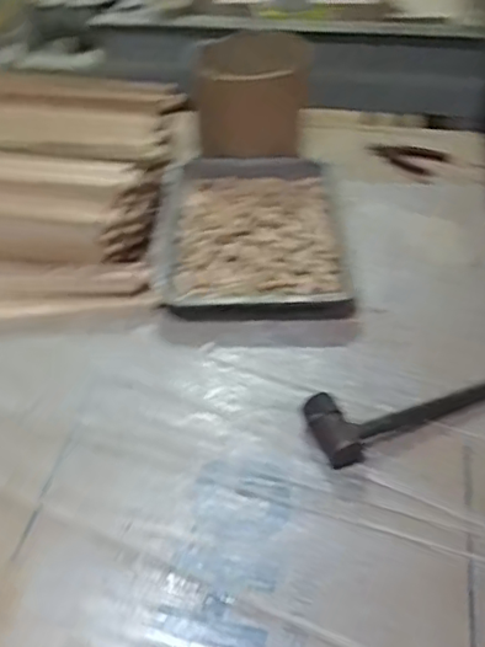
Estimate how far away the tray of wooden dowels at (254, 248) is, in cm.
113.4
